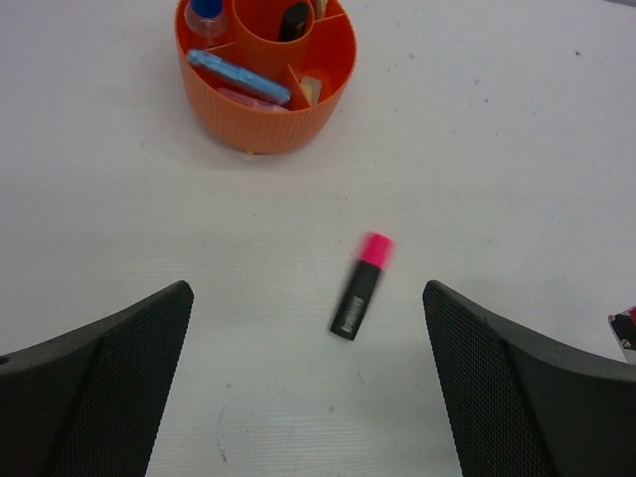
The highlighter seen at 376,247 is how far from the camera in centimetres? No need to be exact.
That's 39 centimeters.
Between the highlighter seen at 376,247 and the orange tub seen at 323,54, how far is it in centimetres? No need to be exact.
Roughly 20 centimeters.
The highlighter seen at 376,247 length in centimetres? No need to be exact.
Probably 11 centimeters.
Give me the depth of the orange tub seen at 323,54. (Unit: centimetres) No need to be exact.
That's 38 centimeters.
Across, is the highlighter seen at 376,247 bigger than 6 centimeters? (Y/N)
N.
